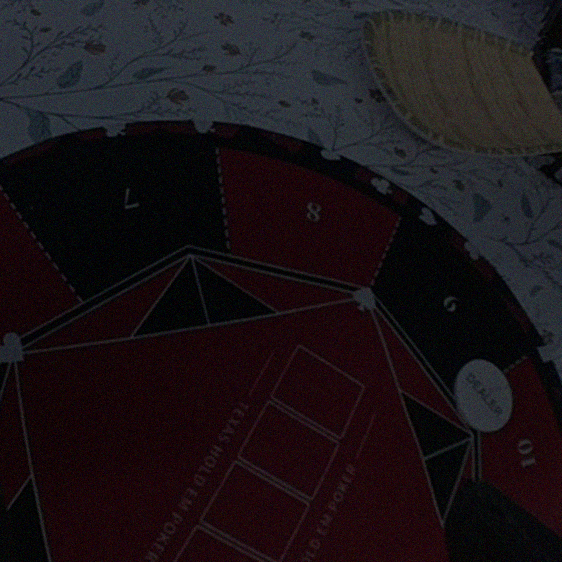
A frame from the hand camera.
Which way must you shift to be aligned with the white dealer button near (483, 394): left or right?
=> right
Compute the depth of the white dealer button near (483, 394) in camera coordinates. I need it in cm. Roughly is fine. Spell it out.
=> thirty centimetres
